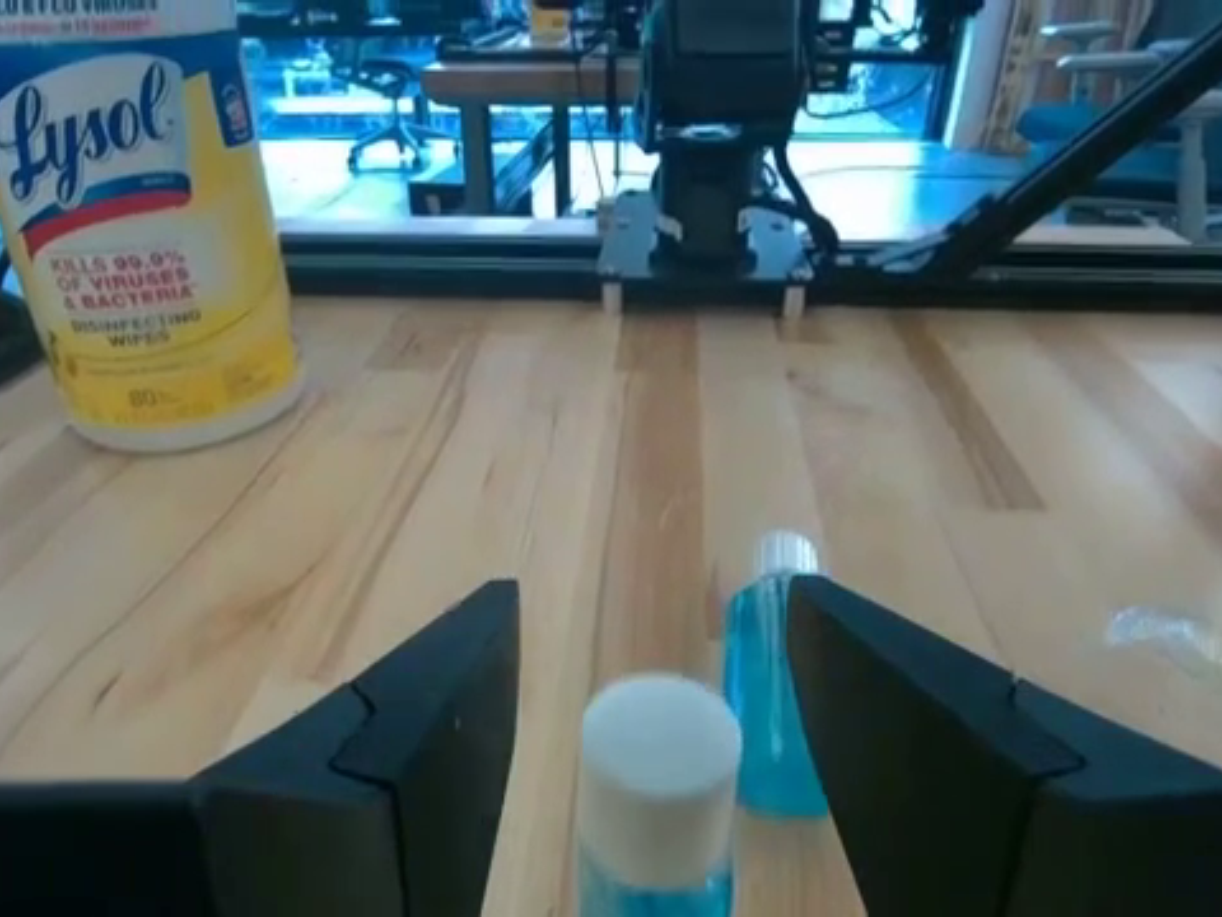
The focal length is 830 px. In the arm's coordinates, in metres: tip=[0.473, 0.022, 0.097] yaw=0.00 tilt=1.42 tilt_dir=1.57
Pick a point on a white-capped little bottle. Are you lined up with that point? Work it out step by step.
White-capped little bottle: at (658, 780)
Where the gripper would land if lowered straight down: (661, 701)
Gap right in the picture: about -0.001 m
Gap up in the picture: about -0.013 m
Picture right, in the arm's axes = (cos(yaw), sin(yaw)) = (cos(0.00), sin(0.00)) = (1.000, 0.000)
Picture up, in the arm's axes = (-sin(yaw), cos(yaw)) = (0.000, 1.000)
Move = gap right * picture right + gap up * picture up = -0.001 * (1.000, 0.000) + (-0.013) * (0.000, 1.000) = (-0.001, -0.013) m
Goal = tip + move = (0.473, 0.022) + (-0.001, -0.013) = (0.472, 0.009) m
Distance to move = sqrt((-0.001)^2 + (-0.013)^2) = 0.013 m
Lined up (within 0.02 m)? 0.013 < 0.02, so yes
